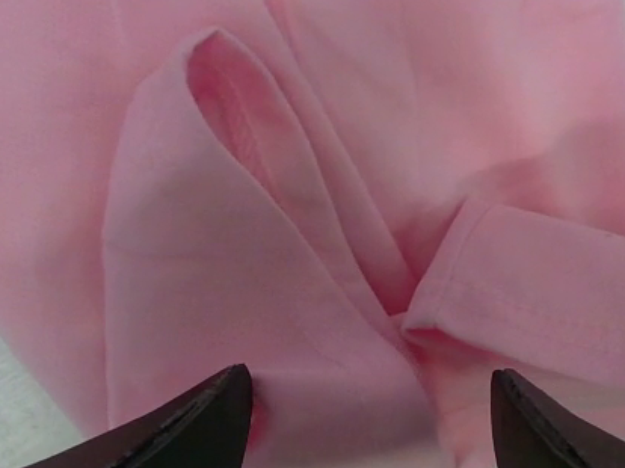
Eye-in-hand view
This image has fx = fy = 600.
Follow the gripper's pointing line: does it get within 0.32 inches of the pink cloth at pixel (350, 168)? No
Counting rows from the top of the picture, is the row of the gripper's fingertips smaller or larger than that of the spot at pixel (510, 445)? Smaller
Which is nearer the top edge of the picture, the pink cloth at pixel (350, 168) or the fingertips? The pink cloth at pixel (350, 168)
